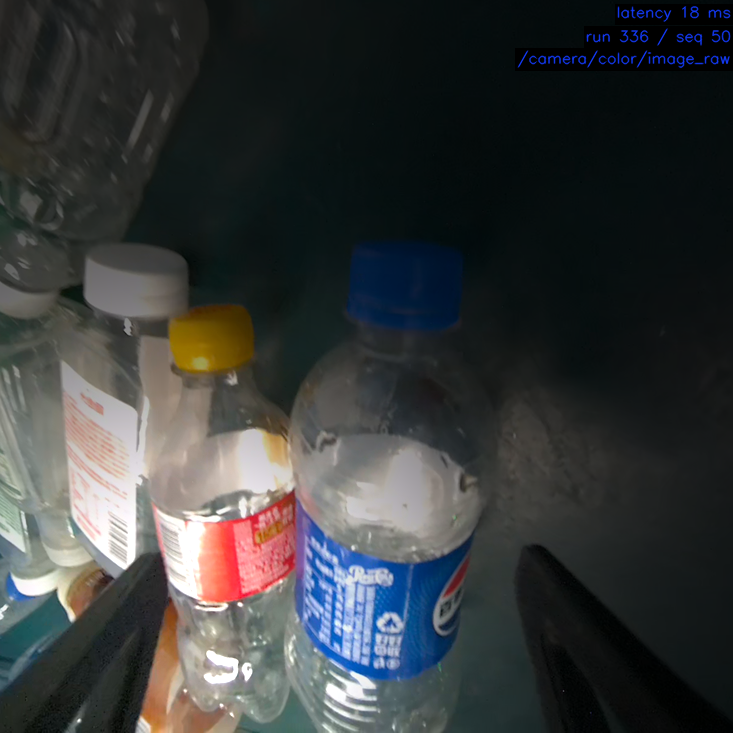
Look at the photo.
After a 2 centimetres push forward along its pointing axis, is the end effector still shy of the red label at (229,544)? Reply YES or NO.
YES
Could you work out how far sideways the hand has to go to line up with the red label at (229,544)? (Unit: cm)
left by 3.3
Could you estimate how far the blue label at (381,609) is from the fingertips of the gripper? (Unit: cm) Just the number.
3.1
